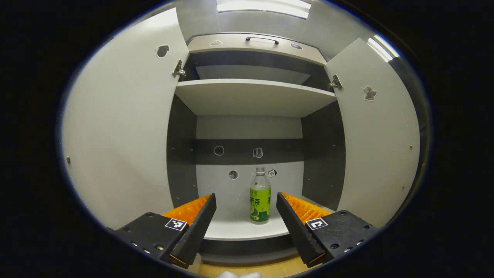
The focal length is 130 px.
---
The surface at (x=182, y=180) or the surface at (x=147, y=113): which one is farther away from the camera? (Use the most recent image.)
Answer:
The surface at (x=182, y=180)
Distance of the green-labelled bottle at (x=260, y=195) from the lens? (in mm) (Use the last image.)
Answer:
About 300mm
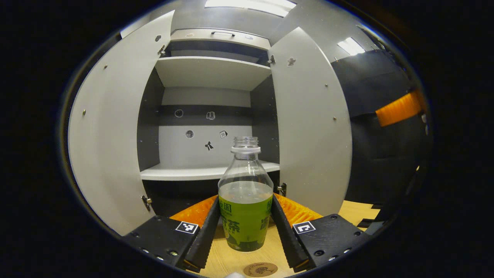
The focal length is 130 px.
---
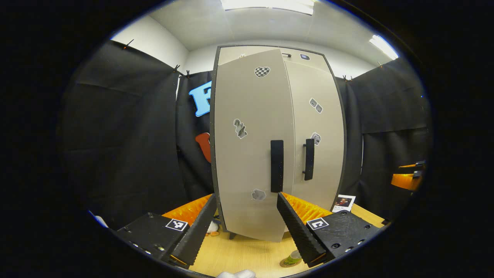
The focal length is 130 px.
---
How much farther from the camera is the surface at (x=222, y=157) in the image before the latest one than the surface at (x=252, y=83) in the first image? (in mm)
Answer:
376mm
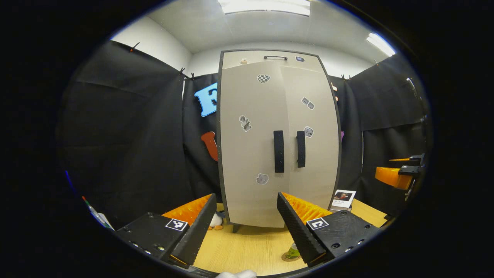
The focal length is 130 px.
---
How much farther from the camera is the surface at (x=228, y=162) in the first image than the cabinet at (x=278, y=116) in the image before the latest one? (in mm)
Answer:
188mm
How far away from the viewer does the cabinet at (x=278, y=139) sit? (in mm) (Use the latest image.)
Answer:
About 394mm
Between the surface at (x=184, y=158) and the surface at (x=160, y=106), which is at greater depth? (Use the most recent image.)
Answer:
The surface at (x=184, y=158)
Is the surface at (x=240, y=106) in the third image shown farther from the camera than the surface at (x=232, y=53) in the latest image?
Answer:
No
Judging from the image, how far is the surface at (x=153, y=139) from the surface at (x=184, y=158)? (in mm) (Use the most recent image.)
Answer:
About 365mm
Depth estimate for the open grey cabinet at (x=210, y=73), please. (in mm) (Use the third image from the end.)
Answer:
About 444mm
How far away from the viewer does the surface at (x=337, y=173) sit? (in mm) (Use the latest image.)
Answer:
About 447mm
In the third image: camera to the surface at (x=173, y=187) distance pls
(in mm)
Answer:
About 811mm
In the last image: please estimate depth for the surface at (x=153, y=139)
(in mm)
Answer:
About 685mm
